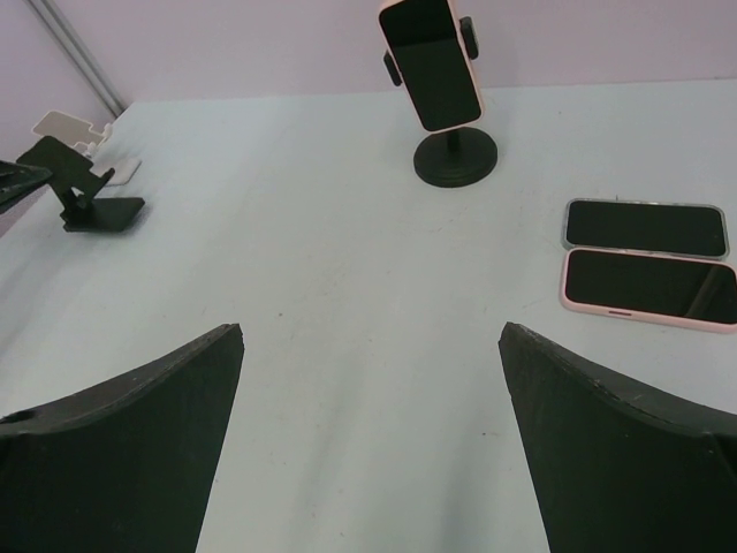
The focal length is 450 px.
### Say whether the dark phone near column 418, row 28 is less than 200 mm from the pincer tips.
no

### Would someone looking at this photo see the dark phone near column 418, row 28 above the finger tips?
yes

